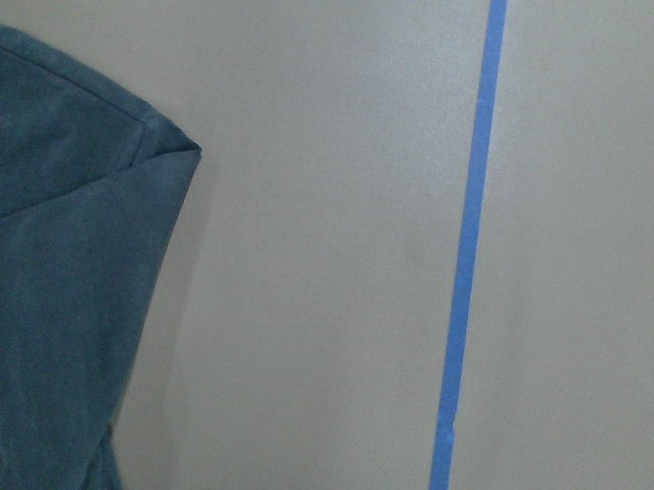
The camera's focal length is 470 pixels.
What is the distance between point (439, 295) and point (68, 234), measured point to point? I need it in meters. 0.215 meters.
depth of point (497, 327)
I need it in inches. 10.3 inches.
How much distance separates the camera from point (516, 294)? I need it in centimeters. 26.4 centimeters.
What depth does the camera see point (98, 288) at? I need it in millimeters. 266 millimeters.
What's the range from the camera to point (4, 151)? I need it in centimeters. 28.3 centimeters.
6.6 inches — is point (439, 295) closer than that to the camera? No.
